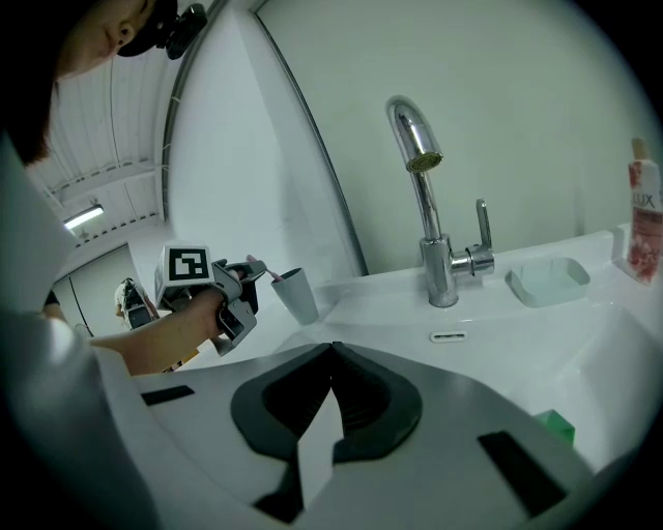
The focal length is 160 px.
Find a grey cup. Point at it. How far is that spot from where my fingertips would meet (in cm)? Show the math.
Where the fingertips would meet: pixel (322, 338), depth ≈ 10.7 cm
Grey cup: pixel (293, 291), depth ≈ 31.8 cm
Ahead = object depth − fingertip depth = 31.8 − 10.7 = 21.1 cm
Right of the fingertips ≈ -7.3 cm
Down from the fingertips ≈ 0.2 cm
Distance = √(ahead² + right² + down²) = √(21.1² + (-7.3)² + 0.2²) = 22.3 cm
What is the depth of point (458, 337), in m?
0.17
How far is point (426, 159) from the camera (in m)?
0.07
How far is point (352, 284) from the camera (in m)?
0.35
